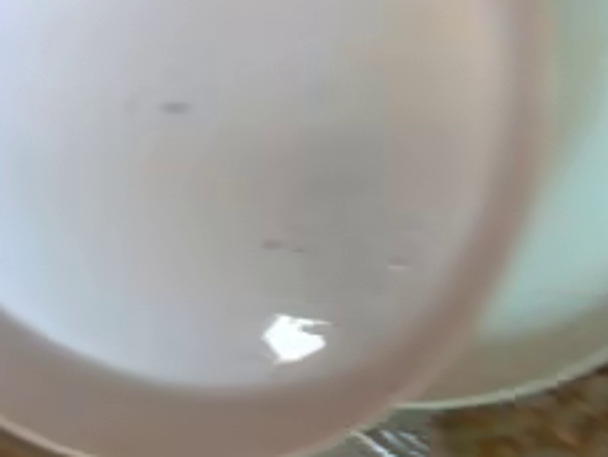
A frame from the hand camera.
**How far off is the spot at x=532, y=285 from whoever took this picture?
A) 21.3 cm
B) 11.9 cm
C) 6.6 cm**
A) 21.3 cm

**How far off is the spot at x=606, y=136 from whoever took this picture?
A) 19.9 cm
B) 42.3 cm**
A) 19.9 cm

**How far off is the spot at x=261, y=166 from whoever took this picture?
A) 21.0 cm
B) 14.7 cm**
A) 21.0 cm

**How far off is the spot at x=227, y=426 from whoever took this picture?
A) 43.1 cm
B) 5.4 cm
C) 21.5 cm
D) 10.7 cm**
C) 21.5 cm

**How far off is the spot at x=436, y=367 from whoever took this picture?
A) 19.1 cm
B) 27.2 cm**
A) 19.1 cm

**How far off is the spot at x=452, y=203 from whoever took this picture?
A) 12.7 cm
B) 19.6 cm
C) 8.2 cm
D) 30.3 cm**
B) 19.6 cm

